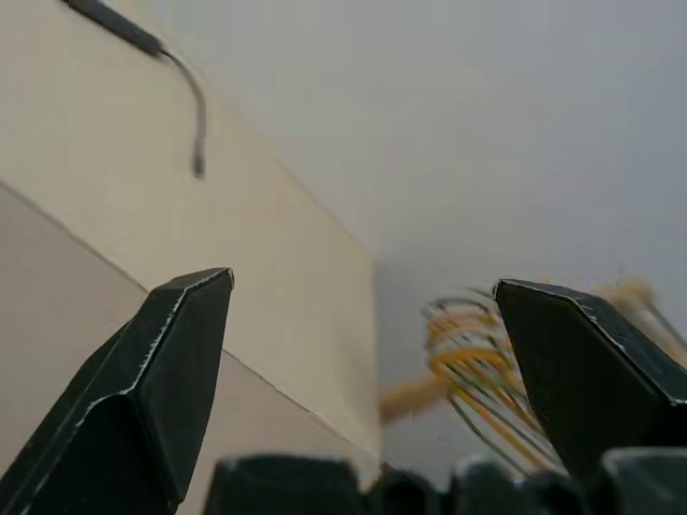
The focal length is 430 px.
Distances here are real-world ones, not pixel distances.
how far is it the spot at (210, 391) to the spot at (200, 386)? around 0.9 centimeters
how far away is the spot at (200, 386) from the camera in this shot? around 8.0 centimeters
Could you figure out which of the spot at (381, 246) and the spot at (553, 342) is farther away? the spot at (381, 246)
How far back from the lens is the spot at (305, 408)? around 42.6 centimeters
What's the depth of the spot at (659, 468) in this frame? around 5.0 centimeters
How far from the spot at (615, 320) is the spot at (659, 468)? around 2.6 centimeters
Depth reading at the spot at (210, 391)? around 8.9 centimeters
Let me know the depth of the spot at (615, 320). around 7.1 centimeters
